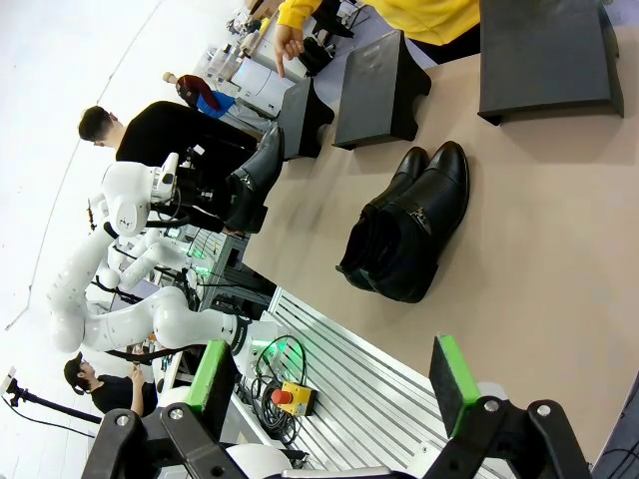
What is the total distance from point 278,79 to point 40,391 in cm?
448.8

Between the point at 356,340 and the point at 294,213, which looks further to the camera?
the point at 294,213

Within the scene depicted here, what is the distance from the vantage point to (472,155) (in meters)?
0.54

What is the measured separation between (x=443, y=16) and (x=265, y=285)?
1974 mm

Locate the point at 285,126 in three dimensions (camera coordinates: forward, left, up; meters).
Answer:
(1.109, 0.112, 0.384)

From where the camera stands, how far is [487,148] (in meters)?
0.52

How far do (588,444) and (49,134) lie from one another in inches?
217.83

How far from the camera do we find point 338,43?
3628 millimetres

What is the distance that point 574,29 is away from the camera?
1.059 feet

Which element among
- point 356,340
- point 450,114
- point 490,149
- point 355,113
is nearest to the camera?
point 490,149

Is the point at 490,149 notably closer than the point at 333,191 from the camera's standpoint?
Yes

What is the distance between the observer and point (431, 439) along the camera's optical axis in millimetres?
556

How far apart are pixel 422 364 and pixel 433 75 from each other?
23.32 inches

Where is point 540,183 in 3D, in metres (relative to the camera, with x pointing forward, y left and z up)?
(0.421, -0.297, 0.086)

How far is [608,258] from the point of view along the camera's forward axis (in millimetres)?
312

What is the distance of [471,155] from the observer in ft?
1.79

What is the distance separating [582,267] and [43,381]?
4.42 meters

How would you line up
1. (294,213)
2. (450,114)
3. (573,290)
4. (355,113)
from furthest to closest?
(294,213)
(355,113)
(450,114)
(573,290)

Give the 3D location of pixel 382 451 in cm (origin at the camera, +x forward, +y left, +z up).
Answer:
(63.5, -12.5, -40.9)

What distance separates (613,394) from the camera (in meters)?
0.26

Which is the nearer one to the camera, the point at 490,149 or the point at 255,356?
the point at 490,149

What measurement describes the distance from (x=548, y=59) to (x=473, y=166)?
0.21 meters

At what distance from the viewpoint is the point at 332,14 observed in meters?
3.11
